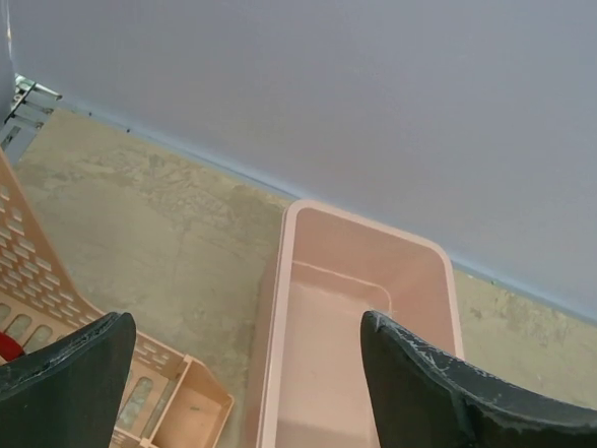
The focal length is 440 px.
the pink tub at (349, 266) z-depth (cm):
56
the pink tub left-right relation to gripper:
right
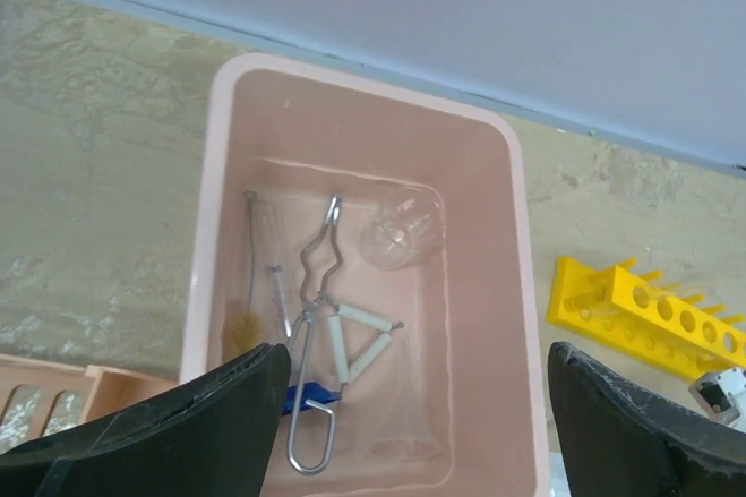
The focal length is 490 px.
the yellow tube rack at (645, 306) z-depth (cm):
46
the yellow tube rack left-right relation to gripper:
right
